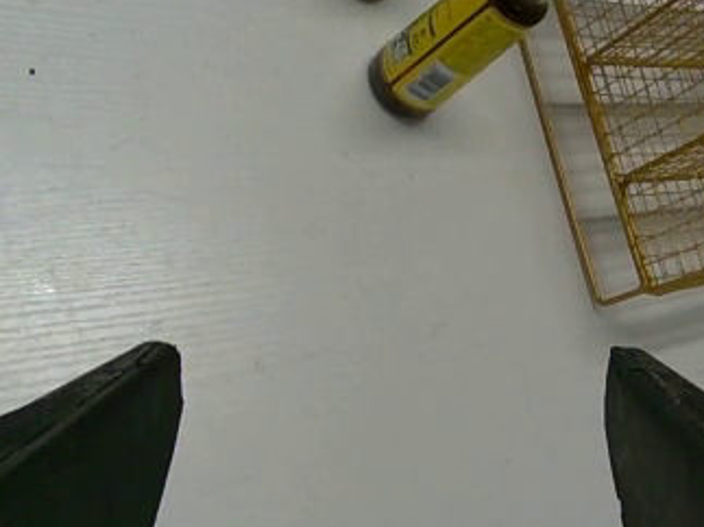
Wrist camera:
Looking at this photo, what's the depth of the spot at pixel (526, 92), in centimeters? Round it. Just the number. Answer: 52
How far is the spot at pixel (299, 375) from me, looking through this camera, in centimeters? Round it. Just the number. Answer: 40
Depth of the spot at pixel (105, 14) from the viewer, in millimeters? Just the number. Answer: 405
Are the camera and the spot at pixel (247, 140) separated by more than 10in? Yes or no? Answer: Yes
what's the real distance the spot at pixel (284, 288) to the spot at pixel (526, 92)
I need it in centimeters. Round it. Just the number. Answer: 22
